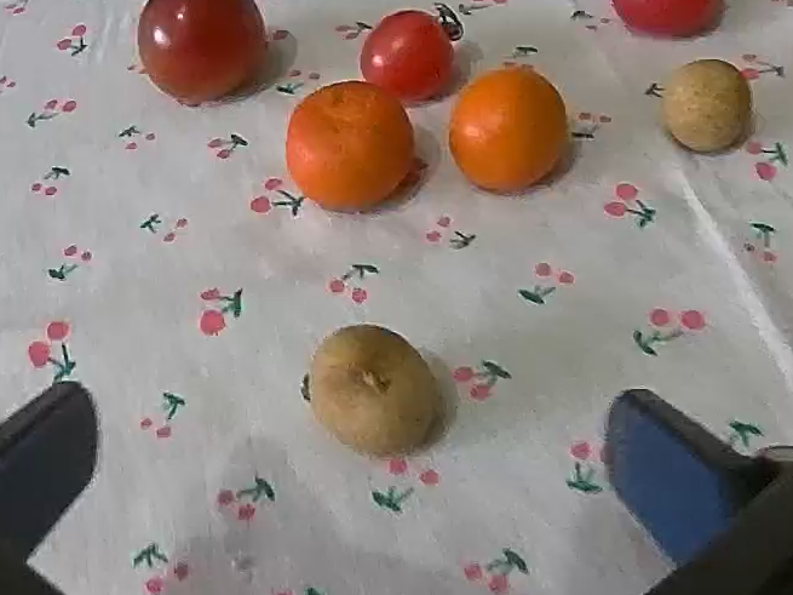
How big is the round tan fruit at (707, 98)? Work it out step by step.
True span ≈ 2.6 cm
Endpoints: (707, 59), (707, 154)
Span in the image = 154 − 59 = 95 px
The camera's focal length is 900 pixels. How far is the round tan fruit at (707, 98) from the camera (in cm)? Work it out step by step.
Depth = focal length × true span ÷ span in the image = 900 × 2.6 ÷ 95 = 24.6 cm
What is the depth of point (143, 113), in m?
0.299
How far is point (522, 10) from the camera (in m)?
0.307
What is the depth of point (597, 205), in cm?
23.7
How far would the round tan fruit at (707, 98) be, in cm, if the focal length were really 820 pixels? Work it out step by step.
Depth = focal length × true span ÷ span in the image = 820 × 2.6 ÷ 95 = 22.4 cm
